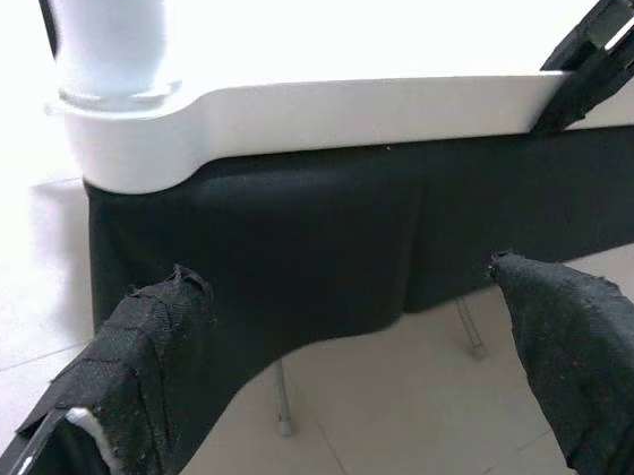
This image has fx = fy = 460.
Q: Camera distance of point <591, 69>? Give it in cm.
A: 26.9 cm.
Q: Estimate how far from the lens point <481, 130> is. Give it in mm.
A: 287 mm.
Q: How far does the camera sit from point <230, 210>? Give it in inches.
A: 9.3 in.
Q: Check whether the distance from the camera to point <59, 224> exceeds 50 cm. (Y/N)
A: Y.
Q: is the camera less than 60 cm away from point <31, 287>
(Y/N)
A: N.
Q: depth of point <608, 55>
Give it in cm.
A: 26.0 cm.
